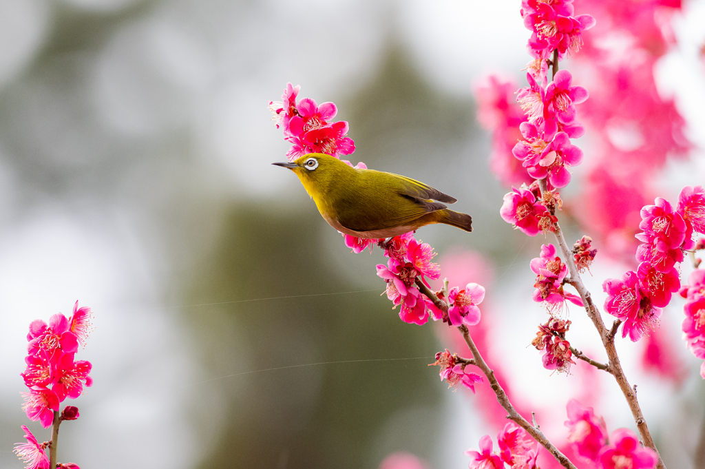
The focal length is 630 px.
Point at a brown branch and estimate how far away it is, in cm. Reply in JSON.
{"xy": [604, 338], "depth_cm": 30.8}
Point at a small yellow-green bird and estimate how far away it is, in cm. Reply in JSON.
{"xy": [372, 198], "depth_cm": 35.5}
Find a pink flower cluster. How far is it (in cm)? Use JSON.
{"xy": [550, 129], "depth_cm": 31.0}
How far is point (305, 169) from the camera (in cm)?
35.3
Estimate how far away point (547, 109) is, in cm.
31.0
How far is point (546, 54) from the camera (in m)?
0.320
